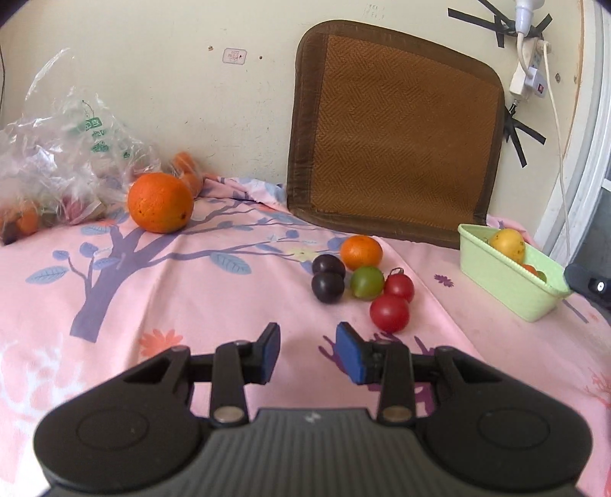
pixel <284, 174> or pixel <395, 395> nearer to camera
pixel <395, 395>

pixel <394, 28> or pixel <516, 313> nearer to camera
pixel <516, 313>

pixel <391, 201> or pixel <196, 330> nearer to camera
pixel <196, 330>

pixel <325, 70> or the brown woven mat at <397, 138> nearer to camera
pixel <325, 70>

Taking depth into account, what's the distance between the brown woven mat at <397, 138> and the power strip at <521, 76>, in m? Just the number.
0.305

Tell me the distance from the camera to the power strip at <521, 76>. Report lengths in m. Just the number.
0.334

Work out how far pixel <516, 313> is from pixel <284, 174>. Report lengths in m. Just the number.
0.387

